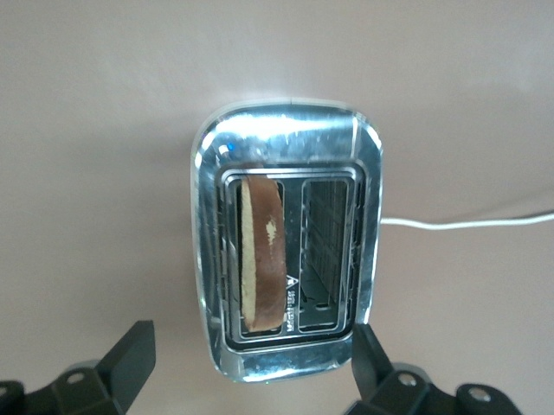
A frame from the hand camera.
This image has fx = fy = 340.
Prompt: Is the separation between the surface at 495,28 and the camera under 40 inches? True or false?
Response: true

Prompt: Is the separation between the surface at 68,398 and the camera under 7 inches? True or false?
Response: true

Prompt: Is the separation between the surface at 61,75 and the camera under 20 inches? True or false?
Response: true

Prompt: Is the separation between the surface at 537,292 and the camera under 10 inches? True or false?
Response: false

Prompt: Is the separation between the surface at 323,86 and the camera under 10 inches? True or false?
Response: false

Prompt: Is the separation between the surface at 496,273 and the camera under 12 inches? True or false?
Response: false

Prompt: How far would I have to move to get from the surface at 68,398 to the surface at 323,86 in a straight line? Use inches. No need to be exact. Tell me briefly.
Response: I'd say 16 inches.

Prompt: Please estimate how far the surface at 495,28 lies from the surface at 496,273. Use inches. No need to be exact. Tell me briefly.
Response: Estimated: 15 inches.

